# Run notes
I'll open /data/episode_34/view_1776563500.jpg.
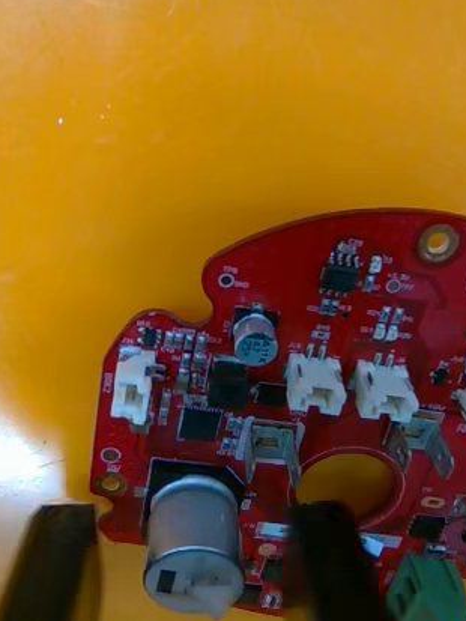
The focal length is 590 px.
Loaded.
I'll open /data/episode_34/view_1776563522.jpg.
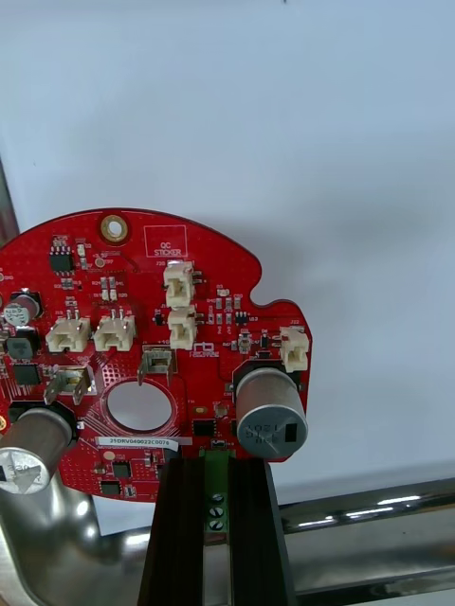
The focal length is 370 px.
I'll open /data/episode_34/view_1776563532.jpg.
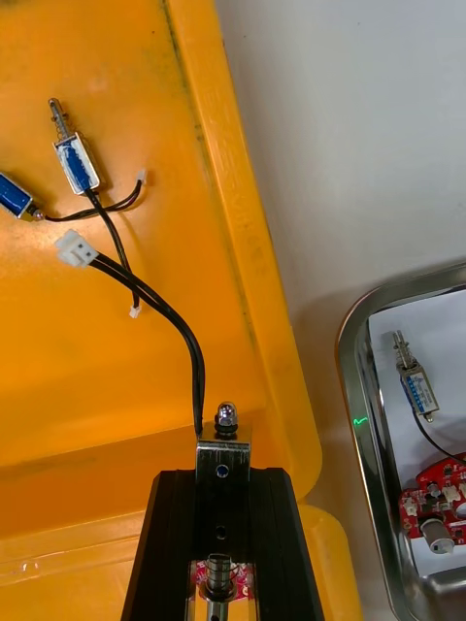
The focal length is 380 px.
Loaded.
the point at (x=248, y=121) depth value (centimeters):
21.4
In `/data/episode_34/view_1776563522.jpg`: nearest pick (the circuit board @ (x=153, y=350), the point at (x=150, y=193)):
circuit board @ (x=153, y=350)
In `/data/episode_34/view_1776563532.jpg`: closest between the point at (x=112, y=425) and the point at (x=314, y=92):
point at (x=314, y=92)
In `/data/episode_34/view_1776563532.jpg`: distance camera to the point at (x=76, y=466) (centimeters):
25.1
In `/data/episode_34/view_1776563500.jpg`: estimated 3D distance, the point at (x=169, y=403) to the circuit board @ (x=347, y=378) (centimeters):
3.0
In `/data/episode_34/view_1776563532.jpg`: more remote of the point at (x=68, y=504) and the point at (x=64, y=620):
point at (x=64, y=620)
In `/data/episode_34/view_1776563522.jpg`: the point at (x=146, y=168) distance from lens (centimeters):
11.5
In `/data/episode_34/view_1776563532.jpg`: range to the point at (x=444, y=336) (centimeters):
23.8
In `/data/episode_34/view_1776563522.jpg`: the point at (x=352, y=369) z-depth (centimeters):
14.4
